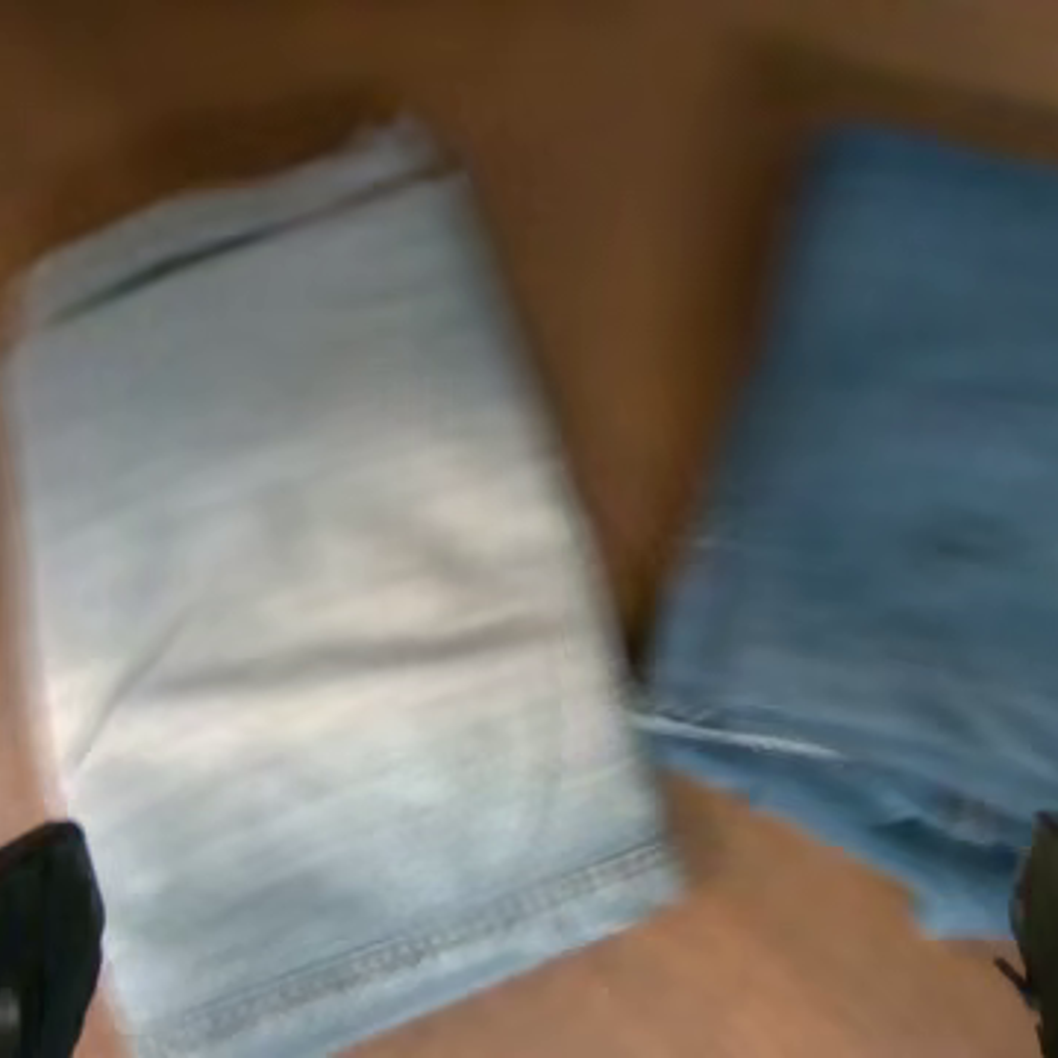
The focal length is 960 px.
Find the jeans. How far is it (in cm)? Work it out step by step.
Pixel: (330, 680)
Edges: (29, 681), (579, 528)
Size in pixels = sqrt((579 - 29)^2 + (681 - 528)^2) = 571 px
Physical size ≈ 16.1 cm
Depth = focal length * physical size / size in pixels = 960 * 16.1 / 571 = 27.1 cm
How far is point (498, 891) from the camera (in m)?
0.273
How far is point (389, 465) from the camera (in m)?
0.284
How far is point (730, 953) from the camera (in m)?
0.311
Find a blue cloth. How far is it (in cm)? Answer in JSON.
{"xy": [968, 636], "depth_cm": 27.2}
